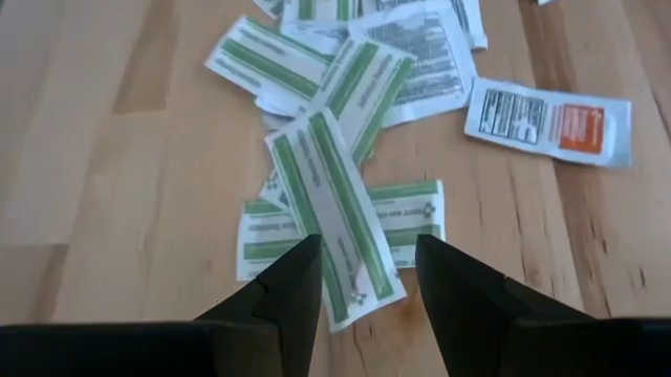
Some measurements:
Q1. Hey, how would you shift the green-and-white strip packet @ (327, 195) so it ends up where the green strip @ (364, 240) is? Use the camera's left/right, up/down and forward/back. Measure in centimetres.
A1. right by 1.5 cm, down by 1.8 cm, back by 0.7 cm

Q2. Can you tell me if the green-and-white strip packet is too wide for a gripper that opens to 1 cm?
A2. yes

